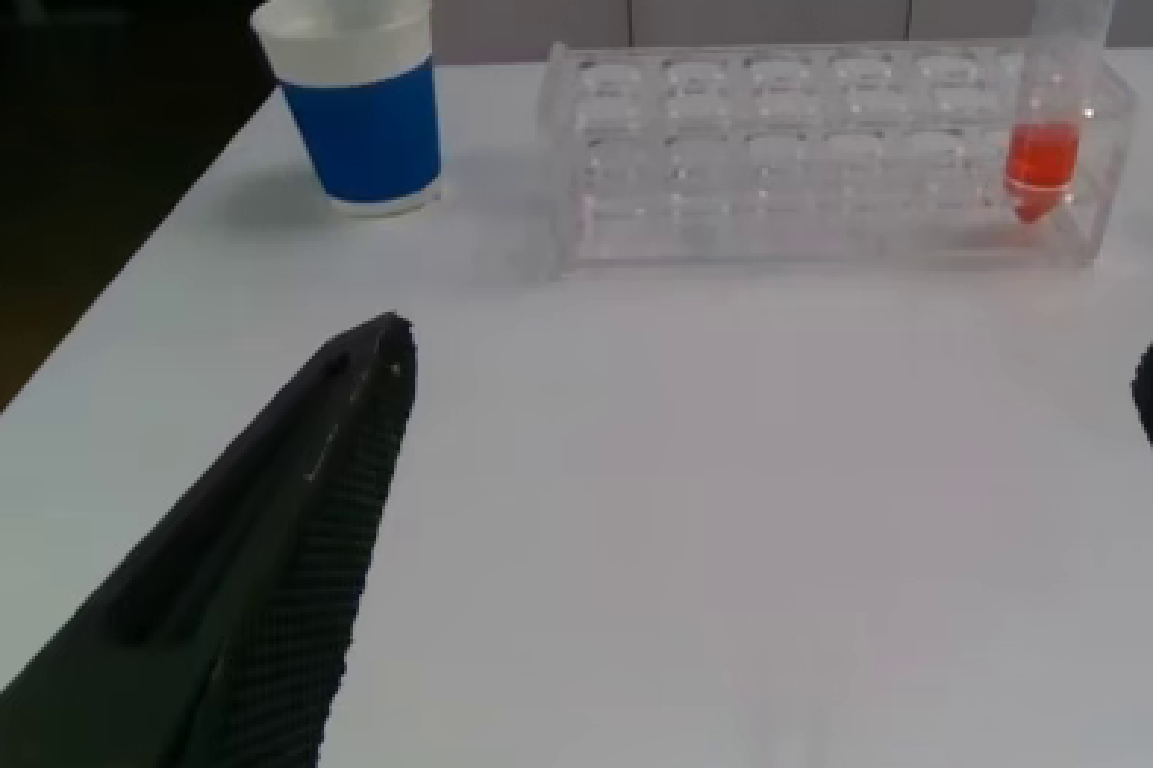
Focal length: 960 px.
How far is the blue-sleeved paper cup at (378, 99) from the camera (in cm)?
42.3
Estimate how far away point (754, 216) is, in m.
0.410
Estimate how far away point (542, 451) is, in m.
0.334
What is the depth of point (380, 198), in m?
0.456
